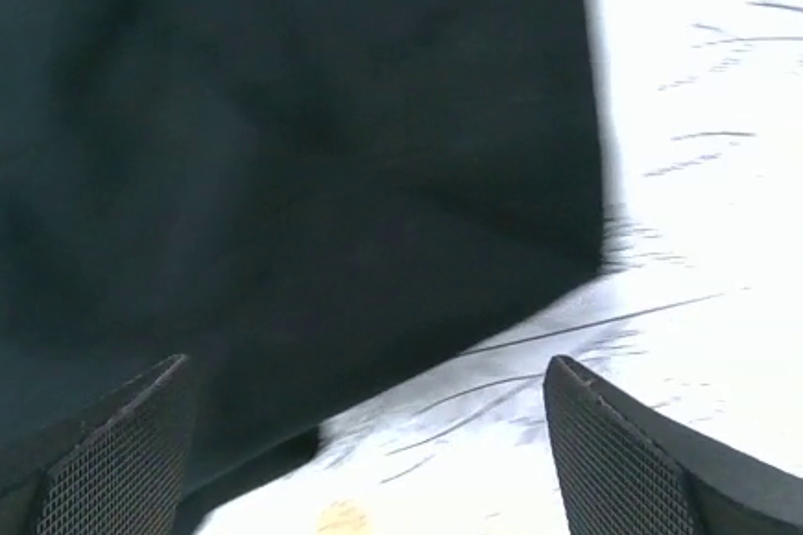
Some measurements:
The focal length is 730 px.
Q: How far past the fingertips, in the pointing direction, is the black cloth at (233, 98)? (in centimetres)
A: 7.9
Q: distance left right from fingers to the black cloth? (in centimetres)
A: left: 3.6
